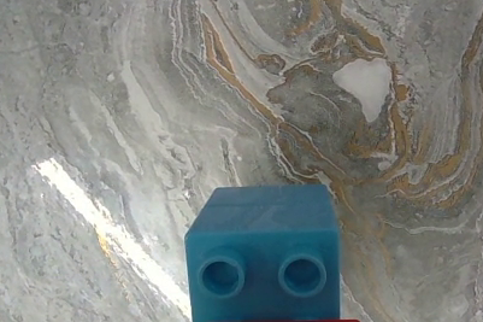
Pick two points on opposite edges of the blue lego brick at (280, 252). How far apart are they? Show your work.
Actual size ≈ 3.1 cm
Opposite edges: (186, 262), (340, 247)
Size in pixels = √((340 - 186)² + (262 - 247)²) = 155 px
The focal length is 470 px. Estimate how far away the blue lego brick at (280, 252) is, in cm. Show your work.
Depth = focal length × actual size / size in pixels = 470 × 3.1 / 155 = 9.4 cm
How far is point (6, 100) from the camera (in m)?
0.169
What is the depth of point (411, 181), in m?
0.170
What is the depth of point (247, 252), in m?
0.093
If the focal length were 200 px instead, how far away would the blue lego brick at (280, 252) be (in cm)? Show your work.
Depth = focal length × actual size / size in pixels = 200 × 3.1 / 155 = 4.0 cm
